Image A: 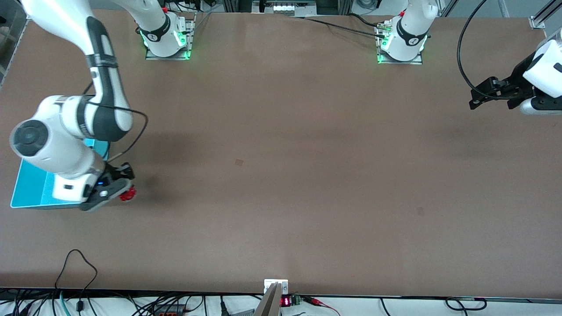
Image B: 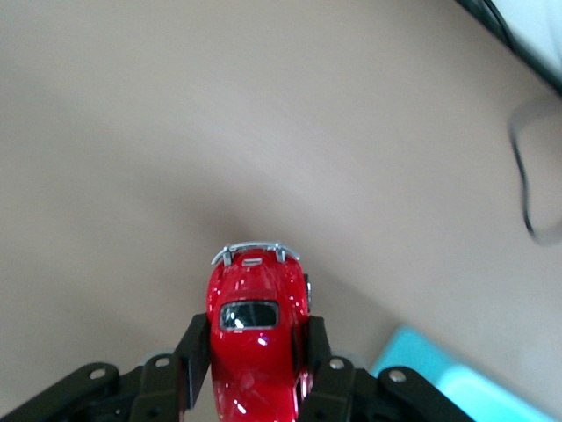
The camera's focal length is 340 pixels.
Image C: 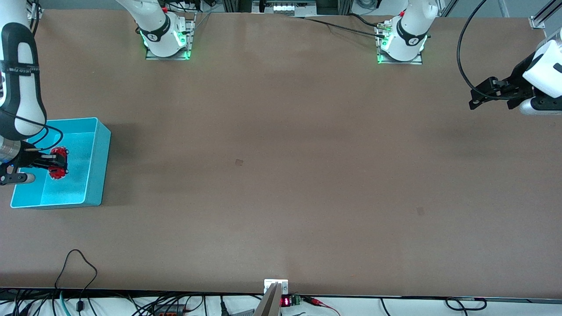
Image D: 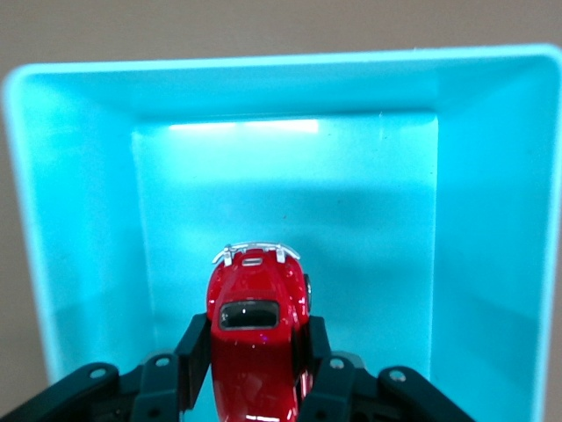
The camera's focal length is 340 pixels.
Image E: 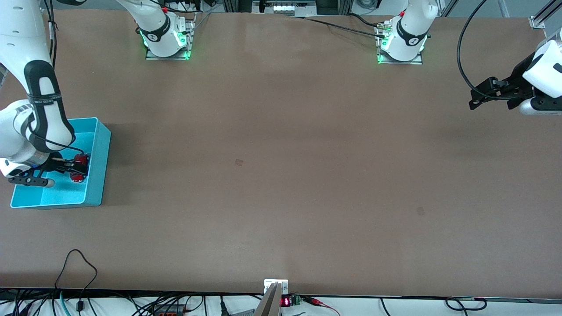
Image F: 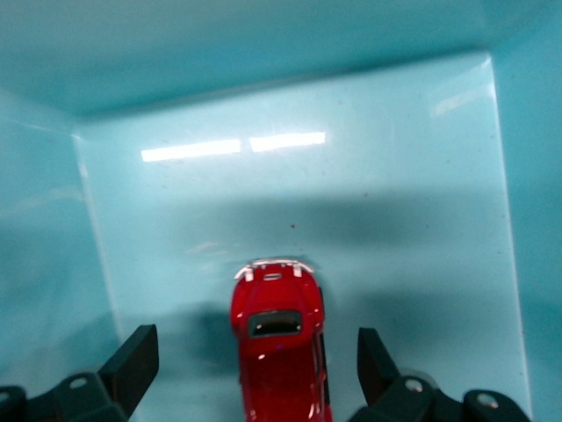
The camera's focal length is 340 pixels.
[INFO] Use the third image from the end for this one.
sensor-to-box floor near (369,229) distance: 9.9 in
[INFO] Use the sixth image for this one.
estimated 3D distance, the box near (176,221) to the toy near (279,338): 3.2 in
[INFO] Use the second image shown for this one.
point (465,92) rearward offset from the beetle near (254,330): 8.1 in
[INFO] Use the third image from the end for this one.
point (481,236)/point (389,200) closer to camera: Point (481,236)
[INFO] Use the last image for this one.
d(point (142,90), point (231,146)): 1.9 in
